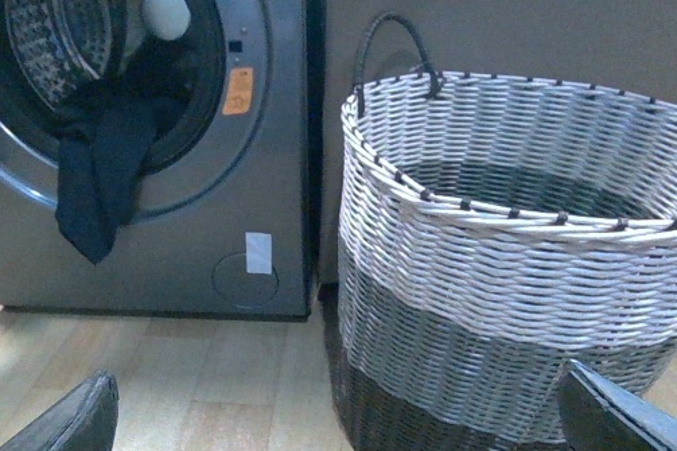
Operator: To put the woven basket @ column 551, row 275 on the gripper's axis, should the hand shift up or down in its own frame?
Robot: down
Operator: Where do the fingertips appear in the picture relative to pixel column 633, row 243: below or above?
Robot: below
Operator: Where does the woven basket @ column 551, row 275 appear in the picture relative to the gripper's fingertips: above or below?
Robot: above
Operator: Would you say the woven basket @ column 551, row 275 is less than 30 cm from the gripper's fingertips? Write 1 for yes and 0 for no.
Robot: 0
